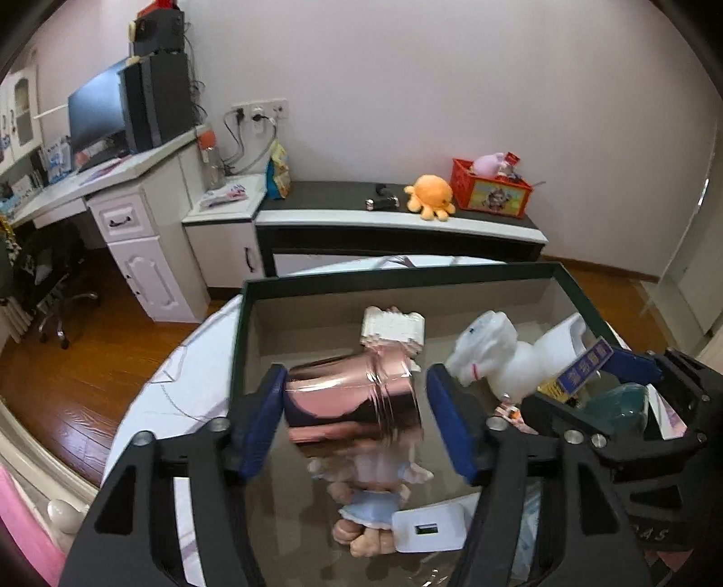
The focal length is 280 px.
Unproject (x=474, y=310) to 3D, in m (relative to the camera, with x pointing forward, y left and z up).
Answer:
(0.230, -0.106, -0.012)

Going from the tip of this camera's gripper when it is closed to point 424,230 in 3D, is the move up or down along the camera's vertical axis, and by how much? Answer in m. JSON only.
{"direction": "up", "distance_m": 0.268}

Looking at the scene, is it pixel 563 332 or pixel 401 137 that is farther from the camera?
pixel 401 137

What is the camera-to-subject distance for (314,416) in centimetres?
9.6

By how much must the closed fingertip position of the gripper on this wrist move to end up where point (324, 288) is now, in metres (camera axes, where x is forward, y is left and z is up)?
(0.061, 0.021, 0.041)

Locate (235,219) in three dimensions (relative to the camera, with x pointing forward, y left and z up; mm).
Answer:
(889, 418, 274)

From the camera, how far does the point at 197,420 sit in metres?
0.159

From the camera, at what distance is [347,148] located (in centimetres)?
107.8

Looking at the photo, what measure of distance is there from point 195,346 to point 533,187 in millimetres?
1573

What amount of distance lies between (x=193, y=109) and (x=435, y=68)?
1012 millimetres

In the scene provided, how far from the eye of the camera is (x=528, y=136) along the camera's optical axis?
0.973 meters

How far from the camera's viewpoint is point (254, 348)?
17.8 cm

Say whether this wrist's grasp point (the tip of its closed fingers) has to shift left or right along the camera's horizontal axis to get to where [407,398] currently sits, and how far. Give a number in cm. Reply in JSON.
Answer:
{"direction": "right", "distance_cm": 1.9}

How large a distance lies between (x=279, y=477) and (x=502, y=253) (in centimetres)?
114.0

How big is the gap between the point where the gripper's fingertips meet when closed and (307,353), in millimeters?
80

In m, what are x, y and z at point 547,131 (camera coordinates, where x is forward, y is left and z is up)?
(0.934, -0.942, 0.813)

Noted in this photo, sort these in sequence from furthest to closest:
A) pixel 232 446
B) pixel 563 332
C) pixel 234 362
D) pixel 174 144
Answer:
pixel 174 144 → pixel 563 332 → pixel 234 362 → pixel 232 446

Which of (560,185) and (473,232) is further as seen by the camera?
(560,185)

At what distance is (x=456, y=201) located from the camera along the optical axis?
1096 millimetres

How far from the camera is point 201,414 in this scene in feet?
0.535

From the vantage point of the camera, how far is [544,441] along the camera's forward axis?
0.212ft

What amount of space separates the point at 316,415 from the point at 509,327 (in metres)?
0.132

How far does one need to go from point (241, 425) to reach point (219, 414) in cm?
11.6

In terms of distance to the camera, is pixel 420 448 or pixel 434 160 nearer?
pixel 420 448

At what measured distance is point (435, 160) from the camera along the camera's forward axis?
3.659ft

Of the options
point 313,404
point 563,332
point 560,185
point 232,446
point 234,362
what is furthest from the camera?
point 560,185

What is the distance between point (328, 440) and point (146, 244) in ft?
3.283
